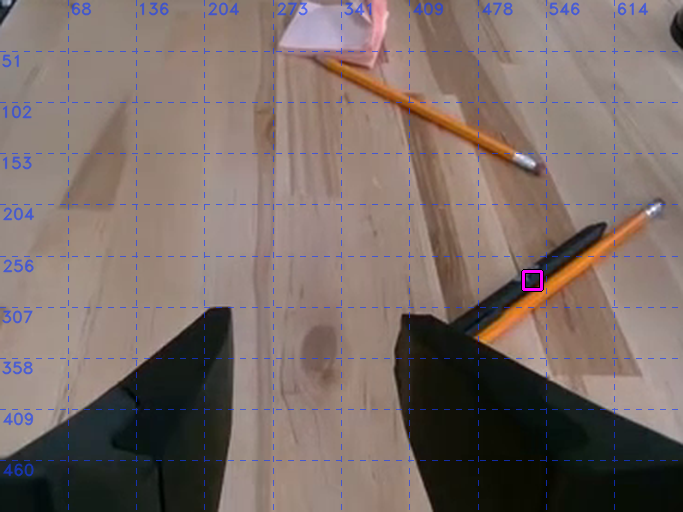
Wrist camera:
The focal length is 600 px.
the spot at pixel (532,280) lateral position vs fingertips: Right by 12.7cm
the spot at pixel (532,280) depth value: 30.9cm
